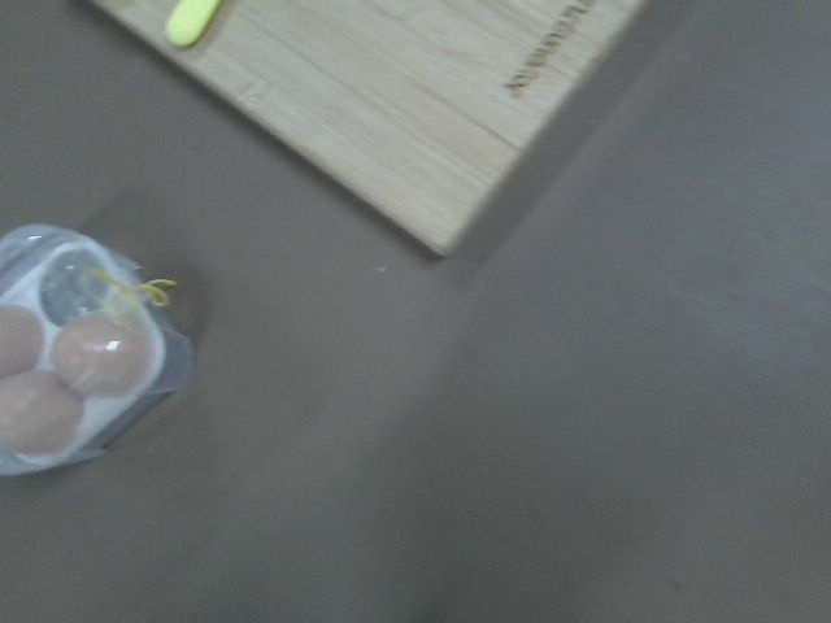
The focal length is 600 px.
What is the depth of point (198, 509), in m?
0.325
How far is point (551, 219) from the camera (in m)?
0.312
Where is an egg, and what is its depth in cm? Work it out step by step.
Pixel: (42, 412)
Endpoints: (41, 371), (41, 453)
Size in pixels = 453 - 371 = 82 px
Real size ≈ 4.0 cm
Depth = focal length * real size / size in pixels = 600 * 4.0 / 82 = 29.3 cm
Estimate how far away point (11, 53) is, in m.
0.397
